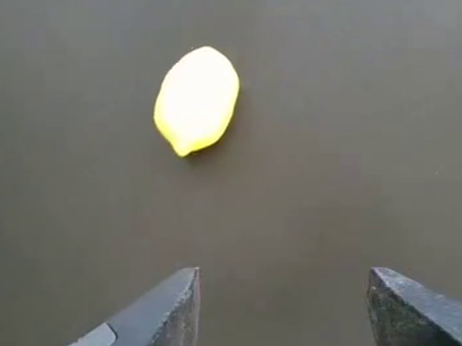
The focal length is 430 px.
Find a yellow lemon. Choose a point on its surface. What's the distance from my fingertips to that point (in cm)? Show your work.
Where the fingertips would meet: at (296, 293), depth ~ 10.9 cm
Yellow lemon: at (198, 89), depth ~ 27.2 cm
Forward = object depth - fingertip depth = 27.2 - 10.9 = 16.3 cm
Right of the fingertips ~ -4.6 cm
Down from the fingertips ~ -10.2 cm
Total distance = sqrt(forward**2 + right**2 + down**2) = sqrt(16.3**2 + (-4.6)**2 + (-10.2)**2) = 19.8 cm
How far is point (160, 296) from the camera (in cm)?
8.6
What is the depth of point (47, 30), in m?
0.325
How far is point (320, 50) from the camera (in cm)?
31.9
